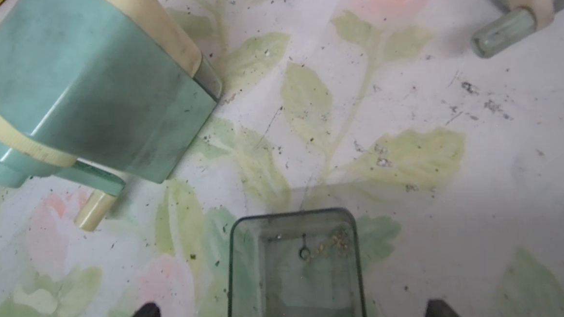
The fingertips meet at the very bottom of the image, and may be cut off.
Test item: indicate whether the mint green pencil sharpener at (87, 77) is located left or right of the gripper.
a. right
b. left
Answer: b.
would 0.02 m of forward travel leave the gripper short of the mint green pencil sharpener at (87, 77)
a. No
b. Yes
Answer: b.
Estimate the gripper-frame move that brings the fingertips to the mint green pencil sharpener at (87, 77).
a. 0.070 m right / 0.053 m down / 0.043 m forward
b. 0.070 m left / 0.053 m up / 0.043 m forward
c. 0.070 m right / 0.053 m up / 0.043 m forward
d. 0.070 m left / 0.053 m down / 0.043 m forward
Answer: b.
